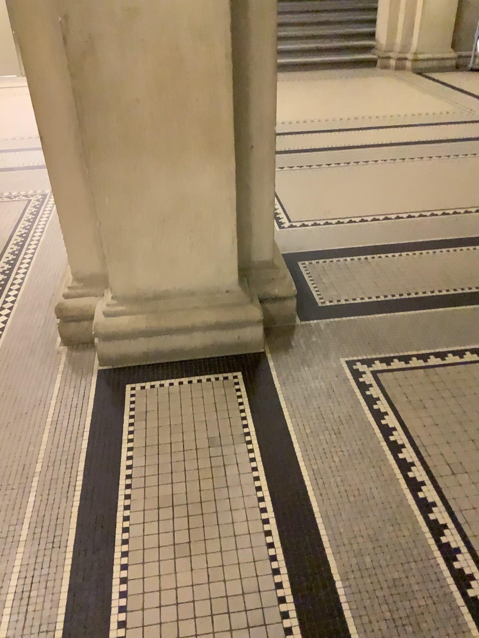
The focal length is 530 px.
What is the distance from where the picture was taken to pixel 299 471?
176 cm

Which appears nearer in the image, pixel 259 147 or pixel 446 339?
pixel 259 147

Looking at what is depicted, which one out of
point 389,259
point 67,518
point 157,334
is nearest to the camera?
point 67,518

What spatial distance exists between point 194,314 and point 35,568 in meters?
1.10

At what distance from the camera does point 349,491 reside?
5.55ft

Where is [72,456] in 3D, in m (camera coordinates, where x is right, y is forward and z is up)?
(-0.58, 1.85, -0.50)

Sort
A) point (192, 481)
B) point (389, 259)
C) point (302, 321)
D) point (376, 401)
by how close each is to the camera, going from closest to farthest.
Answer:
point (192, 481)
point (376, 401)
point (302, 321)
point (389, 259)

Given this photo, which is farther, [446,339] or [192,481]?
[446,339]

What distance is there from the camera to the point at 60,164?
2.05 meters

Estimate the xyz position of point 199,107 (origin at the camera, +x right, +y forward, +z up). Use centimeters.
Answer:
(-14, 184, 71)

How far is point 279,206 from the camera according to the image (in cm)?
369

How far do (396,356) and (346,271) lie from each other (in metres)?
0.79

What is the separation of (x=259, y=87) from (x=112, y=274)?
0.93 meters

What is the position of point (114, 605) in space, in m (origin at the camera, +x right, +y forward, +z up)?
(-0.33, 1.41, -0.79)

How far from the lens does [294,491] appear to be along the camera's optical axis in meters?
1.69

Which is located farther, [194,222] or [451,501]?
[194,222]

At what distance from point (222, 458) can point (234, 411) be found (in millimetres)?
238

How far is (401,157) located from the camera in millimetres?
4637

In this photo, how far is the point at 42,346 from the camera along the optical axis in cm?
244

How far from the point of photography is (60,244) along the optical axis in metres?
3.38

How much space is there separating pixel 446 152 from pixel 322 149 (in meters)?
1.11

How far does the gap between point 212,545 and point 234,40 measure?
1688 millimetres

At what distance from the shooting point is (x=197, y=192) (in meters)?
2.00
